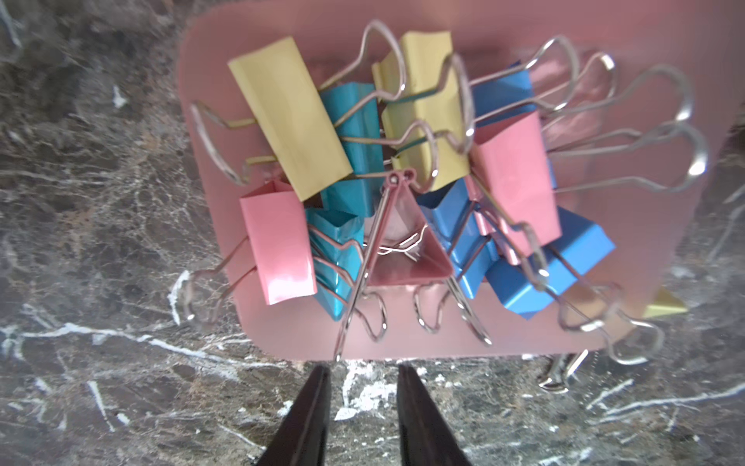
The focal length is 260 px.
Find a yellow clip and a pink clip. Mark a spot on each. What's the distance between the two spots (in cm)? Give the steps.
Yellow clip: at (270, 72), depth ≈ 9.1 cm
Pink clip: at (270, 206), depth ≈ 10.8 cm
Gap across the image ≈ 4.3 cm
Depth gap = 10.8 - 9.1 = 1.7 cm
Straight-line distance = sqrt(gap across the image^2 + depth gap^2) = sqrt(4.3^2 + 1.7^2) = 4.6 cm
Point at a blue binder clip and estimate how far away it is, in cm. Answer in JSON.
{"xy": [446, 204], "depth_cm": 12.0}
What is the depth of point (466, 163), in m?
0.105
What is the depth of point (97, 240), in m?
0.152
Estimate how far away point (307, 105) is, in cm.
9.7
